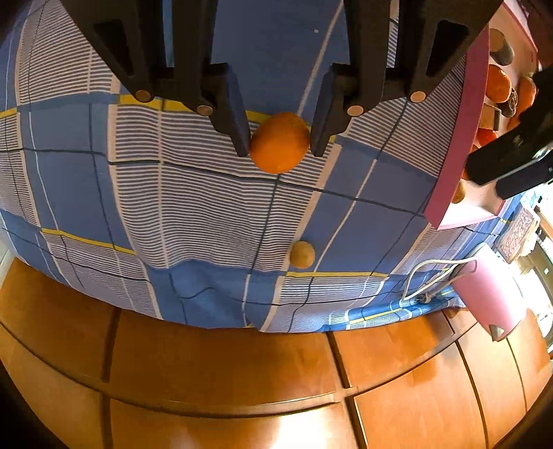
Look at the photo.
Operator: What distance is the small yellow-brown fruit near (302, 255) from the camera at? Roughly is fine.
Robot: About 20 cm.
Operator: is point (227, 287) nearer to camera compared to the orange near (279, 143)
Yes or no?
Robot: no
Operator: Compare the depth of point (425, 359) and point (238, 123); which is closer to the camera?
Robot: Point (238, 123) is nearer the lens.
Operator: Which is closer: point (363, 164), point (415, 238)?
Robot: Point (363, 164) is closer.
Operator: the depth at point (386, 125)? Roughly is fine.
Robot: The camera is 15 cm from point (386, 125).
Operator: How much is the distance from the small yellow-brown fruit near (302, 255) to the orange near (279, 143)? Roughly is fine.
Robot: Somewhere around 12 cm.
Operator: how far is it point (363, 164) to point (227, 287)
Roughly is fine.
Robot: The distance is about 19 cm.
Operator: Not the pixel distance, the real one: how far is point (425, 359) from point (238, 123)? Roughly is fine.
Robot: Looks like 55 cm.
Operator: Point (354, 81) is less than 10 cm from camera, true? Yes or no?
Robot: yes
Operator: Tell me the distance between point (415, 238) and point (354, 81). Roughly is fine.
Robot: Around 25 cm, point to point.
